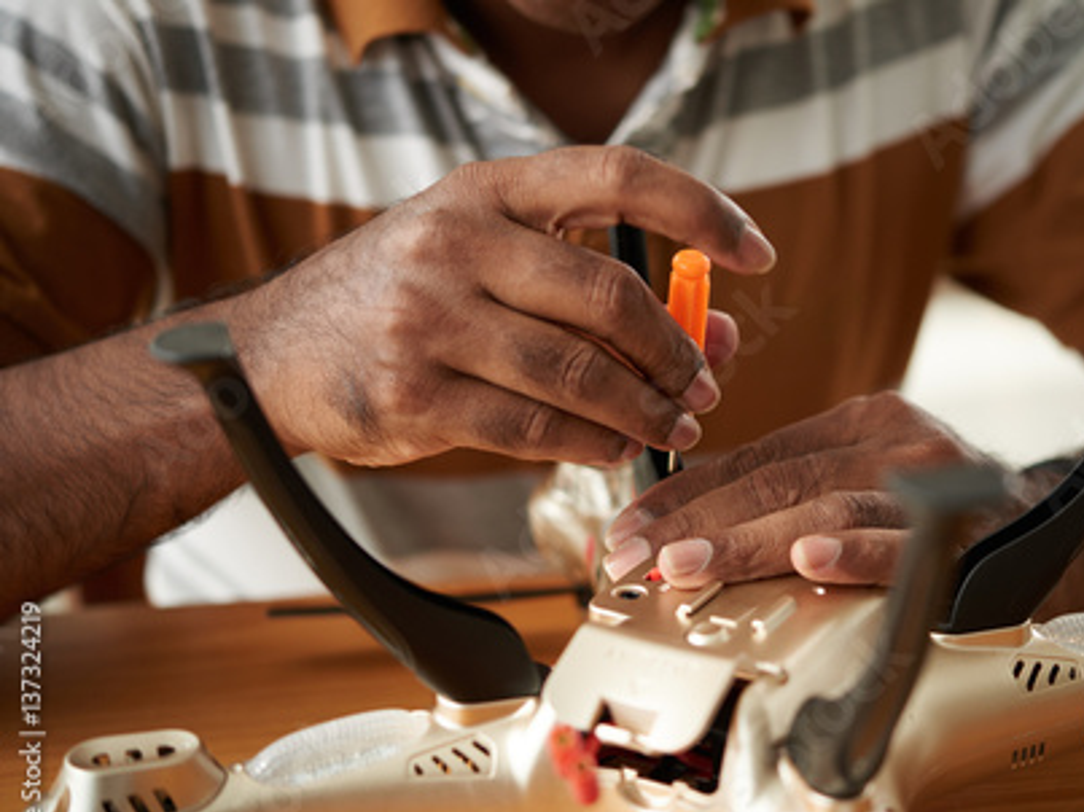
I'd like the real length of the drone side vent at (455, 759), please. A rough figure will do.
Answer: around 2 cm
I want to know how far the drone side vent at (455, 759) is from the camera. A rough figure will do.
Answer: around 56 cm
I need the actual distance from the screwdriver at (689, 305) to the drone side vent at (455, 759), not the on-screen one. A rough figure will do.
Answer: around 17 cm
